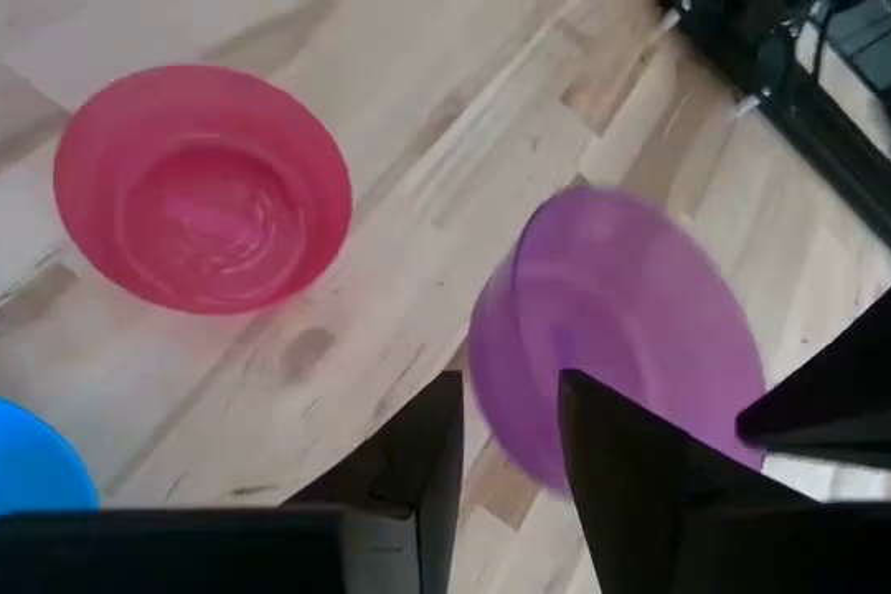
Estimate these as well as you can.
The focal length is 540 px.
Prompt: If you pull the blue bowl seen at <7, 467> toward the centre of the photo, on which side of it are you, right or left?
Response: right

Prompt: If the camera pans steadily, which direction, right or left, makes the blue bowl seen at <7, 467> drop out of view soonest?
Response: right

